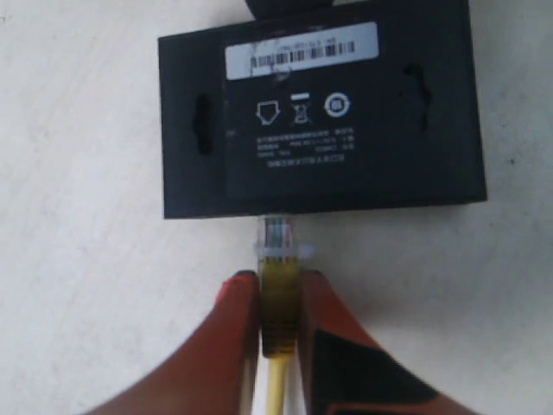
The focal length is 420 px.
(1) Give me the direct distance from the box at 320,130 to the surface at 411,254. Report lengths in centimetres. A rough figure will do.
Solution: Around 5 centimetres
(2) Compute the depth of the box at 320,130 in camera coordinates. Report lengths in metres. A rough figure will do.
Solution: Around 0.10 metres
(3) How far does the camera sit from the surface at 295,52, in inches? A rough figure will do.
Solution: Around 4 inches
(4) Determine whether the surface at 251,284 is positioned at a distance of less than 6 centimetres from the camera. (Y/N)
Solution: N
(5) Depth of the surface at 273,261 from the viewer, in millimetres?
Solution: Around 110 millimetres
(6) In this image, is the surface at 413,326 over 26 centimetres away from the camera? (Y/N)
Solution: N
